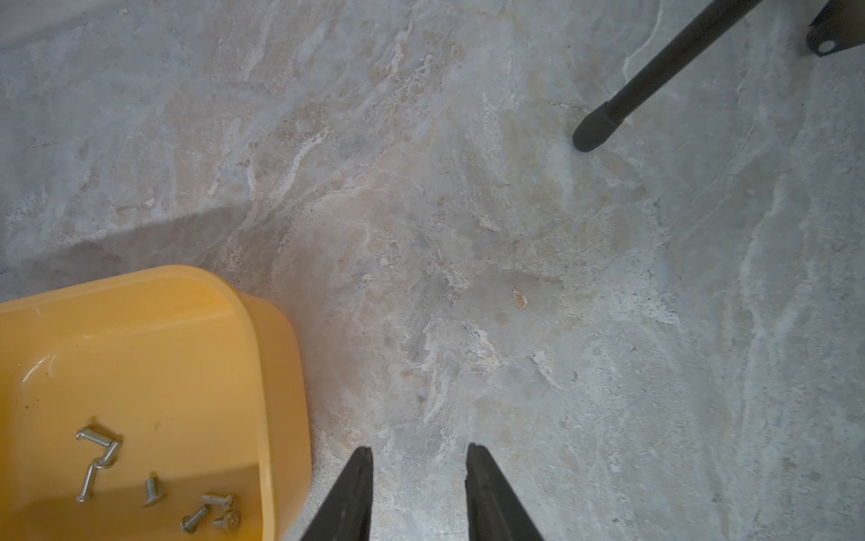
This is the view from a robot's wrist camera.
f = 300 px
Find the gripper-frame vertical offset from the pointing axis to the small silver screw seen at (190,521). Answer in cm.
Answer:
The gripper should go 13.2 cm down.
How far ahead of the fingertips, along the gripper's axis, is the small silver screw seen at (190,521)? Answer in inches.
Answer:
2.0 in along the approach axis.
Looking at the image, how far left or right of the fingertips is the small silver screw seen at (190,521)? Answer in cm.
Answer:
Maybe 15.3 cm left.
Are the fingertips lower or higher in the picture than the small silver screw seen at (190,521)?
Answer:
In the picture, the fingertips appear higher than the small silver screw seen at (190,521).
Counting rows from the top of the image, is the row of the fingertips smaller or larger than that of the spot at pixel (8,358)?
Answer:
The row number is larger for the fingertips.
